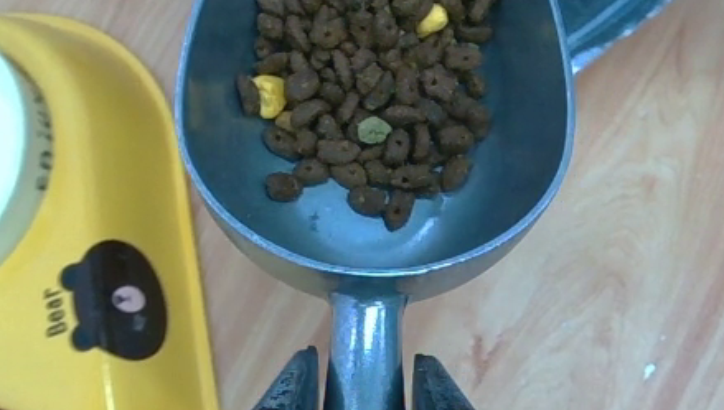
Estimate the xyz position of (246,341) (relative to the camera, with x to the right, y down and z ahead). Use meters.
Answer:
(-0.052, 0.062, 0.317)

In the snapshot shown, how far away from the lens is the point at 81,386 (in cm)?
27.3

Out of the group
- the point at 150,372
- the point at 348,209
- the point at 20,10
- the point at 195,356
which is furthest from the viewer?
the point at 20,10

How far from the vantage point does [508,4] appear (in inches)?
6.90

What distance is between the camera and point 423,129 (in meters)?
0.17

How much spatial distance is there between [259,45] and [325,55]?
16mm

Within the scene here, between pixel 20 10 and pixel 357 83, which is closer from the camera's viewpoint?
pixel 357 83

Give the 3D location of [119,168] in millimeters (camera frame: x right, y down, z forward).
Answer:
(-108, -16, 322)

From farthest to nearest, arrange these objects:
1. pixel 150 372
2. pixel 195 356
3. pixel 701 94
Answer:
pixel 701 94
pixel 195 356
pixel 150 372

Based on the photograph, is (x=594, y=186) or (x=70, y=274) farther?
(x=594, y=186)

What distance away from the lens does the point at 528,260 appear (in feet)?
1.04

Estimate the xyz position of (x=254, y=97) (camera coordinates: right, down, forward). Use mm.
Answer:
(-25, -25, 173)

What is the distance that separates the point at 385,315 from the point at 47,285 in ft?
0.68

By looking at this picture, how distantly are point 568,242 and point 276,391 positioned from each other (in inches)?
8.97

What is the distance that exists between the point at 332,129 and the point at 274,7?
3.2 centimetres

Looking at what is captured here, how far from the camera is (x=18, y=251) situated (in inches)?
11.71

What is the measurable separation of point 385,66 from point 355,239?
0.04 metres

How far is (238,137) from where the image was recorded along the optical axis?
0.17m

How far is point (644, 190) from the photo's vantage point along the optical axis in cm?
32.3

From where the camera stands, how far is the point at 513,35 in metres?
0.17

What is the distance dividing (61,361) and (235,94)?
0.537 ft

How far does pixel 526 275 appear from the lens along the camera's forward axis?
314 mm
